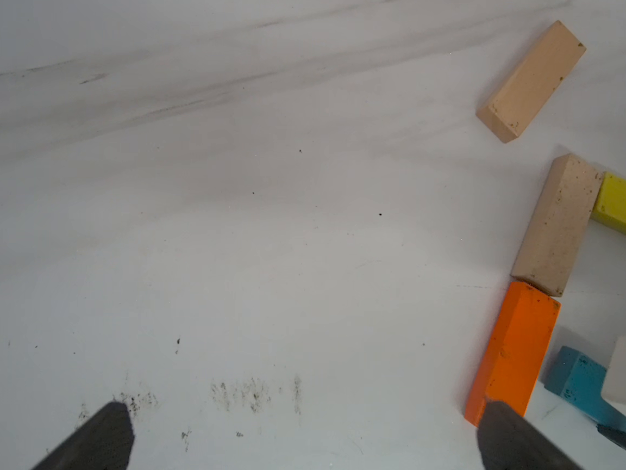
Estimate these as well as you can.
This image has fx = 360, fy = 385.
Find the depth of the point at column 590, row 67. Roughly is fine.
About 28 centimetres.
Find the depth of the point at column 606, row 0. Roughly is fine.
About 28 centimetres.
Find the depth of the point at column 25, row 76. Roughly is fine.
About 21 centimetres.
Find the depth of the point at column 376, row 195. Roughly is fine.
About 24 centimetres.
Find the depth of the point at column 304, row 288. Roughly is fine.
About 23 centimetres.
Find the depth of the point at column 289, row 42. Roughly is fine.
About 24 centimetres.
